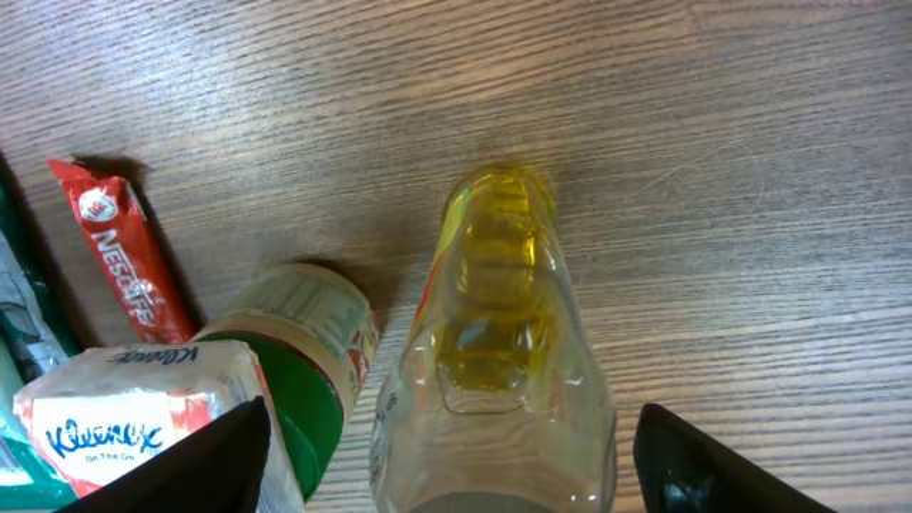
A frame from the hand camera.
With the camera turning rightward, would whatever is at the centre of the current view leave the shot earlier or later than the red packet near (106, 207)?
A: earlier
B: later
B
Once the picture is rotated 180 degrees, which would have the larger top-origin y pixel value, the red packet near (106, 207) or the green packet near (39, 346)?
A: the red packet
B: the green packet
A
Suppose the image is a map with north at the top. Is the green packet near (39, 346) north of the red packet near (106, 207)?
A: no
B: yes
A
